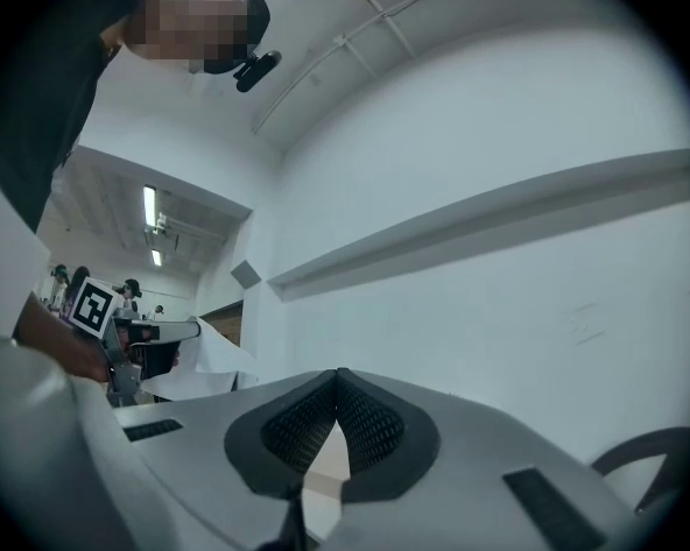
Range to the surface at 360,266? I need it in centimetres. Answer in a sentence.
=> Looking through the camera, the surface at 360,266 is about 93.9 cm away.
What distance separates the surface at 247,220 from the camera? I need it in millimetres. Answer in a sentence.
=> The distance from the camera to the surface at 247,220 is 1450 mm.
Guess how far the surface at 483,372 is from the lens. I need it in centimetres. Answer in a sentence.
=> The camera is separated from the surface at 483,372 by 47.5 cm.
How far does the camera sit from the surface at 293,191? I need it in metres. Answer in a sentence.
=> Relative to the camera, the surface at 293,191 sits at a depth of 1.363 m.
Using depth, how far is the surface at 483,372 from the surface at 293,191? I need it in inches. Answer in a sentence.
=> The actual distance between the surface at 483,372 and the surface at 293,191 is close to 64.4 in.
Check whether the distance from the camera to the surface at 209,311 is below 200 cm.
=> no
